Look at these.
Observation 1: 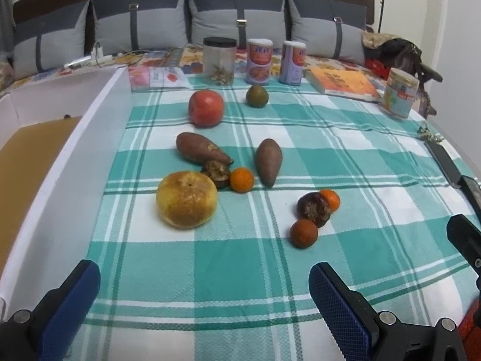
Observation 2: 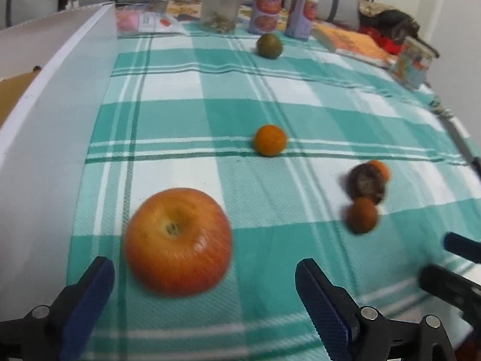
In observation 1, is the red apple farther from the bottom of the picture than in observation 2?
Yes

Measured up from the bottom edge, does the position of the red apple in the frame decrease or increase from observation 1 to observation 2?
Decrease

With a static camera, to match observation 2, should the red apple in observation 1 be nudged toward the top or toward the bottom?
Toward the bottom

